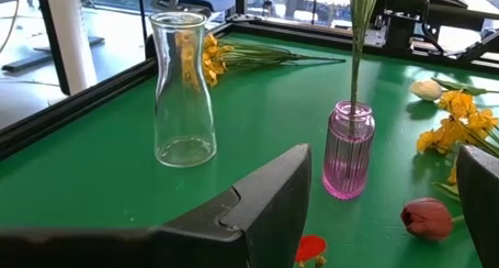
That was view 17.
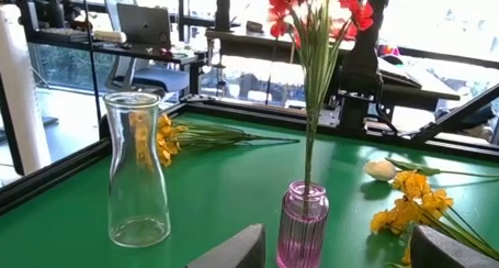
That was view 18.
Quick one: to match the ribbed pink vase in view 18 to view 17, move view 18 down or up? up
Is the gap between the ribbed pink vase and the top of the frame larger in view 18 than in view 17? yes
